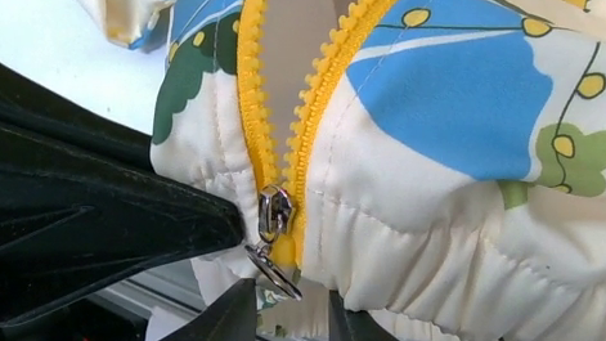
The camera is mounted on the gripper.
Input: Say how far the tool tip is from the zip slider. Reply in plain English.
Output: 1.5 inches, roughly.
